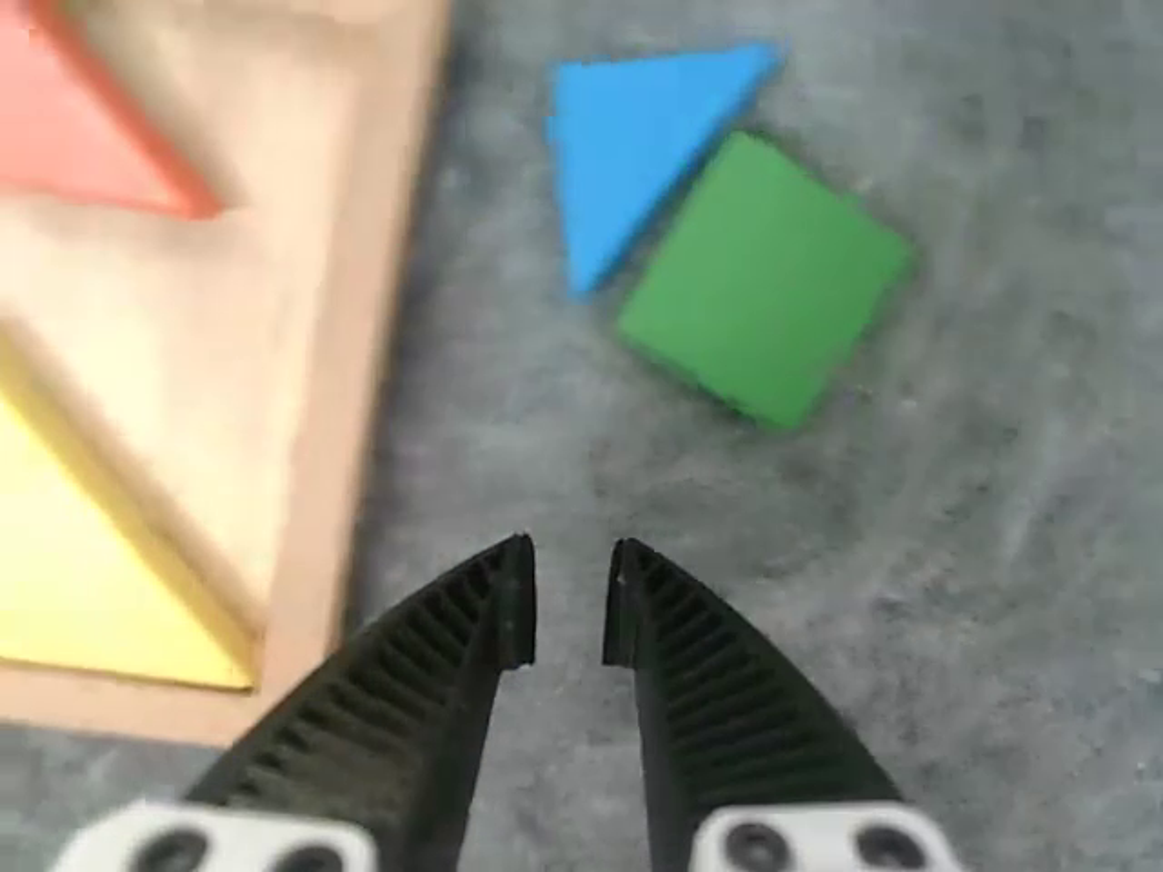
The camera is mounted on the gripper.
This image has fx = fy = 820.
### Reading the picture as a north-up map, is the blue triangle at pixel (636, 122) further south than the green square at pixel (760, 289)?
no

### Of the two upright gridlines in a rule-of-thirds overlay, which one, right or left, is more distant from the green square at pixel (760, 289)?
left

### A puck slides from the green square at pixel (760, 289) horizontally toward the right border of the image. Will it go over the image's central vertical line?
no

